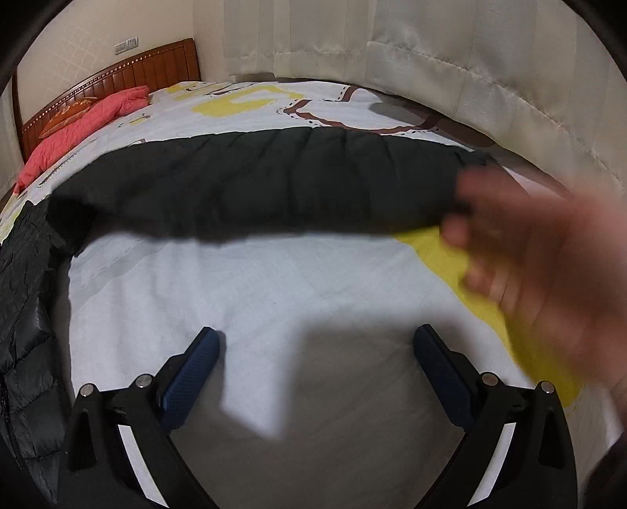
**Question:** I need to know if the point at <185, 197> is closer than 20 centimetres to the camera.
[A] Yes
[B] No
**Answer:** [A] Yes

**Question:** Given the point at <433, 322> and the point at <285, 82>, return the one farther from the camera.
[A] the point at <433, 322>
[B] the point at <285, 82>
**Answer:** [B] the point at <285, 82>

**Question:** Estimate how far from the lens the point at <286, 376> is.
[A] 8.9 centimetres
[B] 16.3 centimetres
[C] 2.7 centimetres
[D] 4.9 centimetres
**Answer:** [A] 8.9 centimetres

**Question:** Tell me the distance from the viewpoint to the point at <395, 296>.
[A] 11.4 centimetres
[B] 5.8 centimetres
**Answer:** [A] 11.4 centimetres

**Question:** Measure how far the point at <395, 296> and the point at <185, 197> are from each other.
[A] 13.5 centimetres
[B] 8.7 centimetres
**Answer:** [A] 13.5 centimetres

